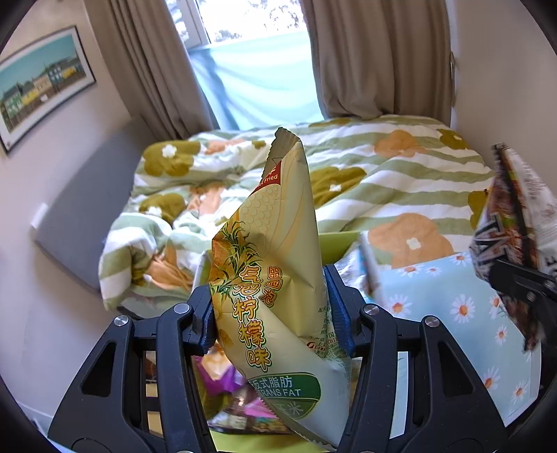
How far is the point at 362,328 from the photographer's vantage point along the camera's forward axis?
69 millimetres

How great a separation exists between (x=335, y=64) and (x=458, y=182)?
33.54 inches

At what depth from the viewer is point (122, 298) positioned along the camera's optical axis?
1.829 ft

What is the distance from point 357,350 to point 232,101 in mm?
1578

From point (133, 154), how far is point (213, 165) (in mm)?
636

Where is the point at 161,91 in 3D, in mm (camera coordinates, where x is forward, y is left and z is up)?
(1023, 714, 749)

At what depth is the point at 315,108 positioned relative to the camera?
1.32 m

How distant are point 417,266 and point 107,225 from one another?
1.29 metres

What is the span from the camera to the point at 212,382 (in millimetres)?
212

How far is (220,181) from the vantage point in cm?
101.8

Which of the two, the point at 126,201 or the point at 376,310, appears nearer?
the point at 376,310

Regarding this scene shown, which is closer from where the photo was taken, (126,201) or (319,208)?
(319,208)

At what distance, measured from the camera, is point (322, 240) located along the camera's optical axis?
1.049ft

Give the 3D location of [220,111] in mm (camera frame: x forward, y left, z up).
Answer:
(1402, 414, 745)

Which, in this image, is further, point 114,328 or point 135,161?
point 135,161

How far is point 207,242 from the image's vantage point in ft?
1.98

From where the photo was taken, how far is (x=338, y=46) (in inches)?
33.26
